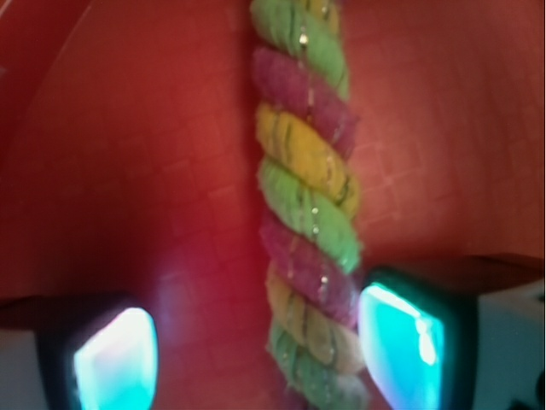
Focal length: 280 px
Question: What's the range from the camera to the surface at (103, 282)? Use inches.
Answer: ~3.1 inches.

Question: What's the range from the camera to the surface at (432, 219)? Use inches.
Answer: ~3.1 inches.

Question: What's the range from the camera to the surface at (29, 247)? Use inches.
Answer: ~3.0 inches.

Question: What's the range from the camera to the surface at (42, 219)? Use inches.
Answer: ~3.0 inches.

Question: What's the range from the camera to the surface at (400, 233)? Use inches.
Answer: ~3.0 inches.

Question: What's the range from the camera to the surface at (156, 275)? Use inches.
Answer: ~3.1 inches.

